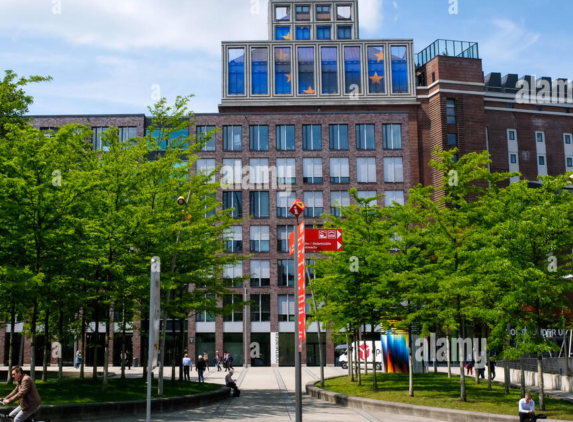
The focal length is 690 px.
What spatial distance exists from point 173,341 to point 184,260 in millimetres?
8546

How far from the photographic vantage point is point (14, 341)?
6378cm

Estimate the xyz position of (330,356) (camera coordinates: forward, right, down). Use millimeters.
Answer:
(72178, 4561, 14999)

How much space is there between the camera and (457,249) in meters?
28.4

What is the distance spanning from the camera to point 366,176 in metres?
72.8

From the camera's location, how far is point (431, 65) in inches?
3101

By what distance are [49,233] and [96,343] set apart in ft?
18.8

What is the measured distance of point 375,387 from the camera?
33.1m

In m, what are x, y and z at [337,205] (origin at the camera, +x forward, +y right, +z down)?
(35.90, 2.61, -0.29)

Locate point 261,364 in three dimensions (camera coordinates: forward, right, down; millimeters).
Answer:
(70111, -2545, 15434)

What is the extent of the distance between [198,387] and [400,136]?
154 feet

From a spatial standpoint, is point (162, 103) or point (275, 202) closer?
point (162, 103)

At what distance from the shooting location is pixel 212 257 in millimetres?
31884

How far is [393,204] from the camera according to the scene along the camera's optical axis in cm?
3376

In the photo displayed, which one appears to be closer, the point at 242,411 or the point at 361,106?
the point at 242,411

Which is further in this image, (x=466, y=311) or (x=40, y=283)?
(x=466, y=311)

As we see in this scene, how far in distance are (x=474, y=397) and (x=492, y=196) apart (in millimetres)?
8543

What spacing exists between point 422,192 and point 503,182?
51365 mm

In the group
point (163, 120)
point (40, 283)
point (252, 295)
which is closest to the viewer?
point (40, 283)

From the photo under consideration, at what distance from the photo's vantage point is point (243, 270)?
7139 centimetres

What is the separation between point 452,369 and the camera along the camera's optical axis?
57969 millimetres

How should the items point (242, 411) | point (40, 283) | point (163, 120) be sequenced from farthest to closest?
point (163, 120), point (242, 411), point (40, 283)

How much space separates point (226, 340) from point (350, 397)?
42056mm
